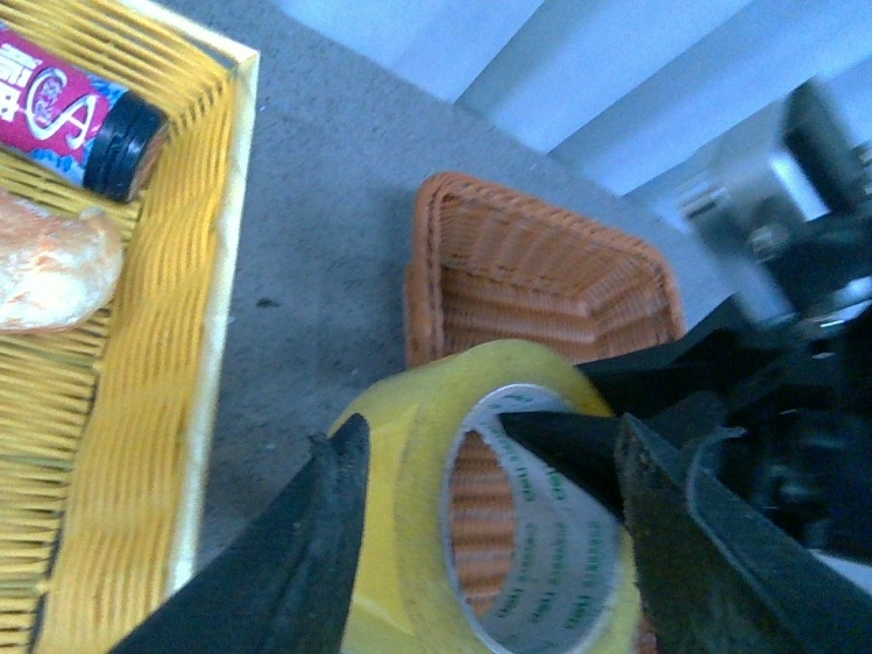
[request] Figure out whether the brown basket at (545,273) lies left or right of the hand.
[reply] right
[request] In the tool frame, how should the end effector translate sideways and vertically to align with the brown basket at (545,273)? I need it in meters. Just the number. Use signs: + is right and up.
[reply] [0.075, -0.100]
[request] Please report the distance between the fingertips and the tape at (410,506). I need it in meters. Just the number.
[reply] 0.039
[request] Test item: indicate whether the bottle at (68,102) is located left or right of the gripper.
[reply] left
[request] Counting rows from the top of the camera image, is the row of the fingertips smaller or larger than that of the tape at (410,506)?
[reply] smaller
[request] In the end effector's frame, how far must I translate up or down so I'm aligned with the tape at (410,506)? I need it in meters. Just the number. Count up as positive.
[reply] -0.033
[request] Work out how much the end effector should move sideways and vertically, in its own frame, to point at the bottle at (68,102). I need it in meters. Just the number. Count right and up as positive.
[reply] [-0.159, 0.039]
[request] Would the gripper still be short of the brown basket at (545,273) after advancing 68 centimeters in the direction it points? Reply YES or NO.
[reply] NO
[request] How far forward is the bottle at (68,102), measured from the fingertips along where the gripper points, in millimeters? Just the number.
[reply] 157
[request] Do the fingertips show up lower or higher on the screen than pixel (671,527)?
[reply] higher
